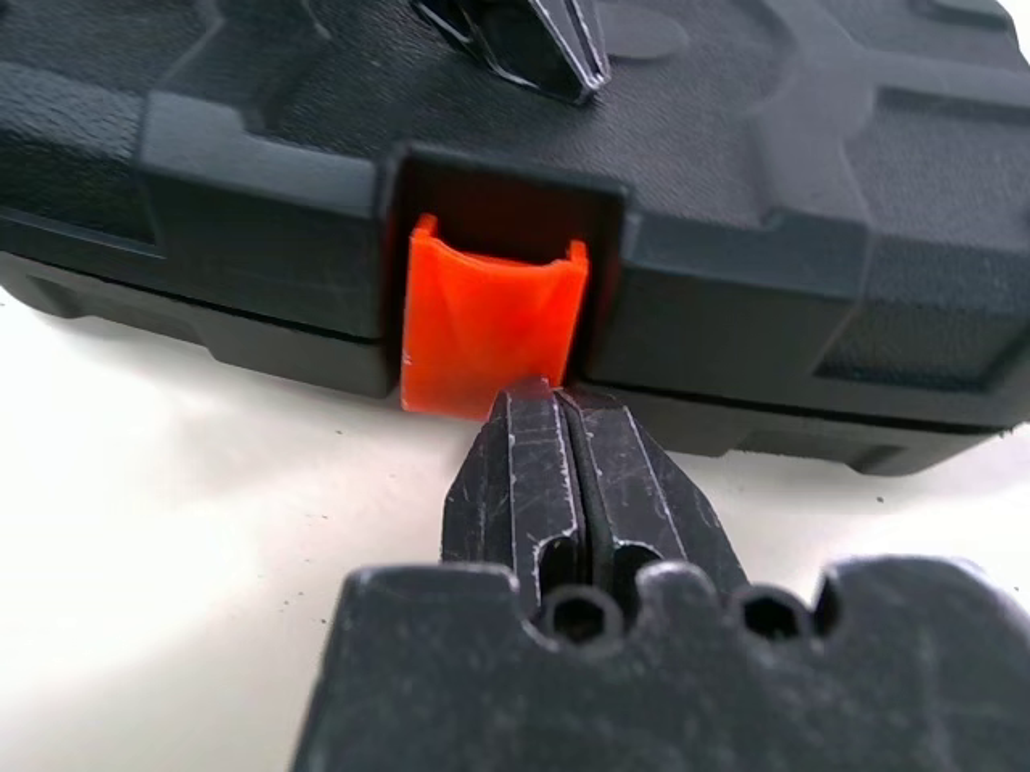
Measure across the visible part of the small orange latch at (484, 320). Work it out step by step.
Real size ≈ 2.6 cm
Opposite edges: (406, 311), (574, 332)
Apparent size = √((574 − 406)² + (332 − 311)²) = 169 px
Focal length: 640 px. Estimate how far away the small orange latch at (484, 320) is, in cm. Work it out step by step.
Distance = focal length × real size ÷ apparent size = 640 × 2.6 ÷ 169 = 9.8 cm
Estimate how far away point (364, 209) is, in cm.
9.1
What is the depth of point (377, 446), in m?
0.133
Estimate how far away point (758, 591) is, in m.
0.046
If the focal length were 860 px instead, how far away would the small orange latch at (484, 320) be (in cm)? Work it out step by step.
Distance = focal length × real size ÷ apparent size = 860 × 2.6 ÷ 169 = 13.2 cm
